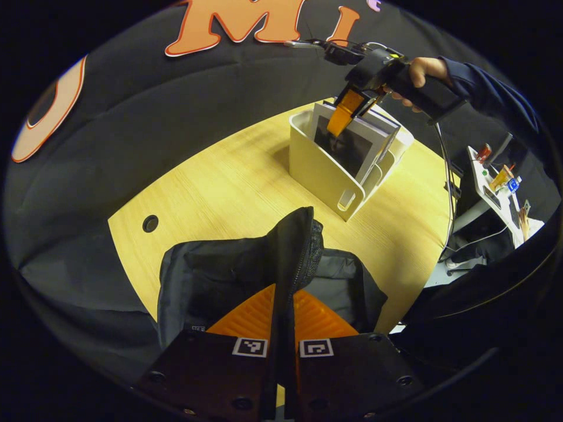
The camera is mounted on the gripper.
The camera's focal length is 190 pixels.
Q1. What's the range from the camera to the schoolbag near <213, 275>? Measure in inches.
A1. 13.3 in

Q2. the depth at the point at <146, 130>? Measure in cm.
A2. 34.3 cm

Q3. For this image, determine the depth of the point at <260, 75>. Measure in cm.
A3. 42.0 cm

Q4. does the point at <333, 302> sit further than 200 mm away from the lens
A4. yes

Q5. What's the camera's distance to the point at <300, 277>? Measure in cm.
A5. 13.6 cm

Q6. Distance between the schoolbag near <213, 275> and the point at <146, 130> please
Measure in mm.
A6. 430 mm

